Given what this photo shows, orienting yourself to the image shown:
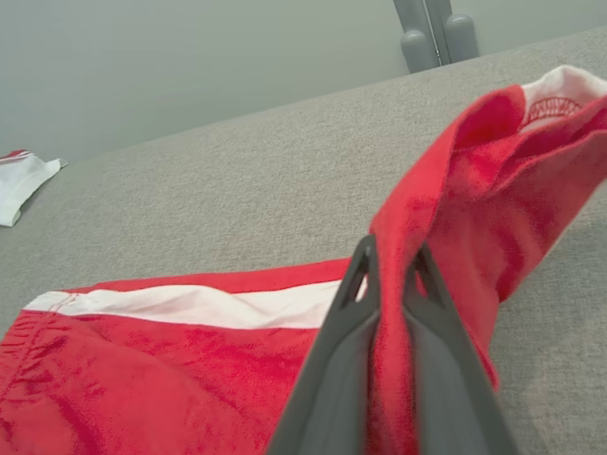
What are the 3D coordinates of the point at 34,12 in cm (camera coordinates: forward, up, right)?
(63.6, 30.4, -37.6)

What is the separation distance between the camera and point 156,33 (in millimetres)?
623

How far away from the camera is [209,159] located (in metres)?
0.345

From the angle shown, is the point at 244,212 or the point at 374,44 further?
the point at 374,44

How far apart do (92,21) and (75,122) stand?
228mm

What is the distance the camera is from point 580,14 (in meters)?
0.463

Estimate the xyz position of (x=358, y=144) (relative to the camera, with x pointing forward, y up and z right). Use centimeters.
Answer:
(27.1, 5.4, 3.6)

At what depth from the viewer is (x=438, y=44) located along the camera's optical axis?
1.765ft

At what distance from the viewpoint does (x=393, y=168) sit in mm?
242

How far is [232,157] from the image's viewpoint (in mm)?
330

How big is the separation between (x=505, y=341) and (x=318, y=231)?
11.5cm

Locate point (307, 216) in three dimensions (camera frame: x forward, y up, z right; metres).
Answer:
(0.250, 0.007, 0.003)

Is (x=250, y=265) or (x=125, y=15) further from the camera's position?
(x=125, y=15)

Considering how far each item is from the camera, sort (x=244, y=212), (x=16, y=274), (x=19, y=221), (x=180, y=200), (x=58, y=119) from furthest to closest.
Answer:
(x=58, y=119) → (x=19, y=221) → (x=16, y=274) → (x=180, y=200) → (x=244, y=212)

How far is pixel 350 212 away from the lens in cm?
23.7

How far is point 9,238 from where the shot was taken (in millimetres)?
414

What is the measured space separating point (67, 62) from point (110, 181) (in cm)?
41.9

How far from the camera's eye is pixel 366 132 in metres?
0.276

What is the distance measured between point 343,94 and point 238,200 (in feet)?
0.406

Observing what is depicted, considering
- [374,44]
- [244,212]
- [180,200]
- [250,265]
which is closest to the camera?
[250,265]

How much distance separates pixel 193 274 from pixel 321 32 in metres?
0.430

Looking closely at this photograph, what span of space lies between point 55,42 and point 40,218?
1.301 ft

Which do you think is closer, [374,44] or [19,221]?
[19,221]
